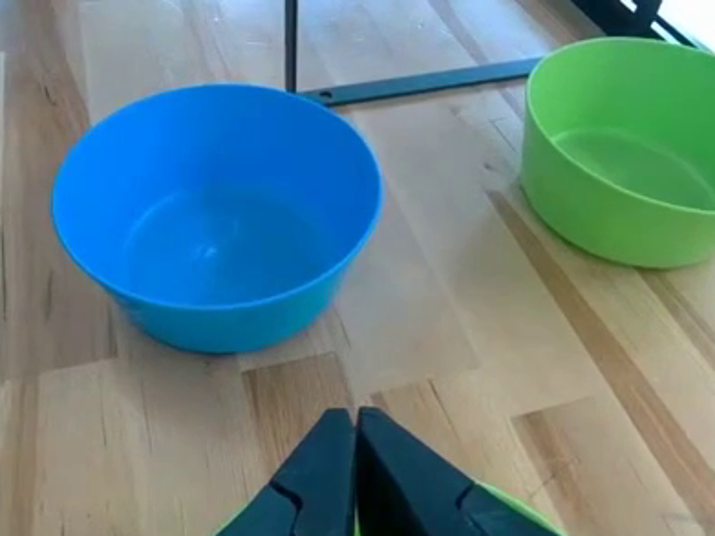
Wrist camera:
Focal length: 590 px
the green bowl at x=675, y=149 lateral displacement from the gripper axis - Right by 0.178m.
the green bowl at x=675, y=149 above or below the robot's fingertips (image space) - Above.
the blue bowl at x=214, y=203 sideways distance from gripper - Left by 0.050m.
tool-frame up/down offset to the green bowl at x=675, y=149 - Up by 0.038m.
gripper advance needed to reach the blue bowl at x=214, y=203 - 0.179m.
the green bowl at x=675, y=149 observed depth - 0.296m.
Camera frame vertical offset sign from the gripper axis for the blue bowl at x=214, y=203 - Up.
